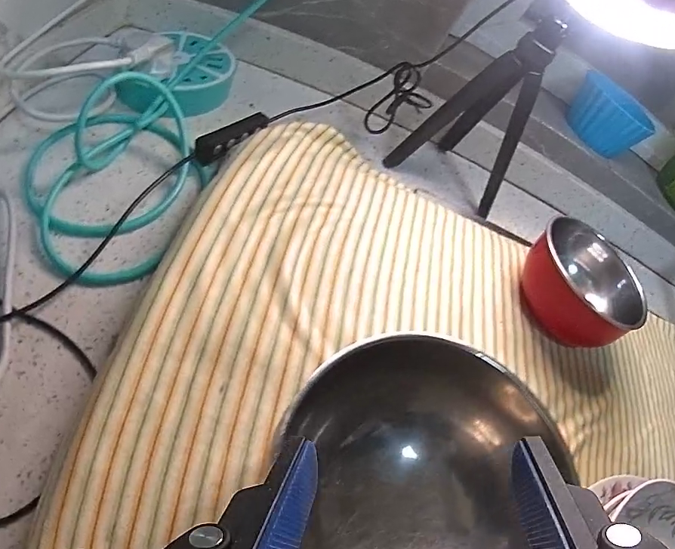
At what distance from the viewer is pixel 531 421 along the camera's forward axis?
0.196m

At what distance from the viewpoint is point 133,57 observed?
30.9cm

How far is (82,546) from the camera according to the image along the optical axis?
157 mm

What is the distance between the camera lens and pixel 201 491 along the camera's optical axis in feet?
0.634

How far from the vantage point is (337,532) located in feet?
0.544

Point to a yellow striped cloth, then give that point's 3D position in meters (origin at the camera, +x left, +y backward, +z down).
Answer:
(287, 279), at (0.030, -0.276, 0.003)

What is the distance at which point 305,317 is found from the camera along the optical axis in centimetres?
26.8

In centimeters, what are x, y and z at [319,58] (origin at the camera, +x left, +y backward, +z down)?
(2.6, -45.6, -22.9)

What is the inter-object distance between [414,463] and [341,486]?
0.037 meters

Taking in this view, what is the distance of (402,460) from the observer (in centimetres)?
19.4

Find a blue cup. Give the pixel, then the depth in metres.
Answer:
(609,115), 0.437 metres

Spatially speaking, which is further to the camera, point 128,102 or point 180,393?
point 128,102

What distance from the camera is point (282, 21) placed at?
0.441 meters

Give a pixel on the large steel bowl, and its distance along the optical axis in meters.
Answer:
(415,520), 0.180 meters

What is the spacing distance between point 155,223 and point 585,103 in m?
0.467

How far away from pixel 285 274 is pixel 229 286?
0.115ft

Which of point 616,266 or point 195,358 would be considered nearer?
point 195,358

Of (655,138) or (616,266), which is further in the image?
(655,138)

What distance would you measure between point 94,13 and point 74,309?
0.330 metres

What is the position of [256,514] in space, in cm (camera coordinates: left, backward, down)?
(1.8, -8.4, 4.7)

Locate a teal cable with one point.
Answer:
(100, 186)

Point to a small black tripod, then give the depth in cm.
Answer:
(516, 127), 37.6 cm
